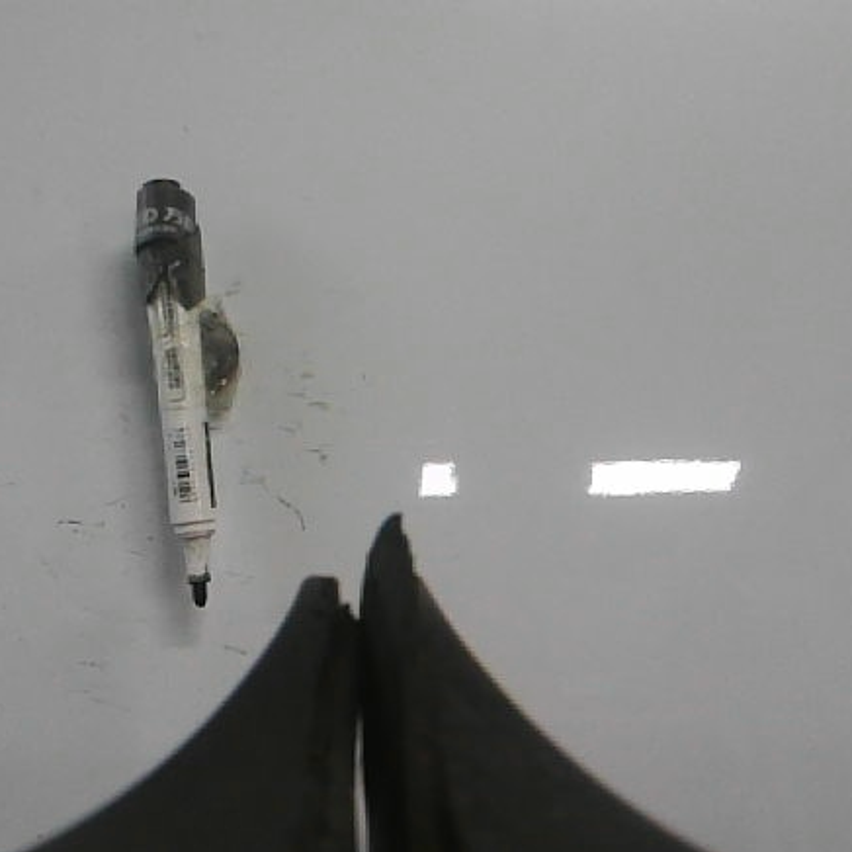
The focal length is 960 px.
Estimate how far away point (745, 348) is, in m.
0.34
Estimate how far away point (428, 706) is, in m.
0.09
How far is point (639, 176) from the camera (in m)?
0.34
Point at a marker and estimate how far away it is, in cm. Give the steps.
Location: (167, 235)
Opposite edges: (162, 180), (200, 606)
Apparent size = √((200 − 162)² + (606 − 180)²) = 428 px
Real size ≈ 13.7 cm
Distance = focal length × real size ÷ apparent size = 960 × 13.7 ÷ 428 = 30.7 cm
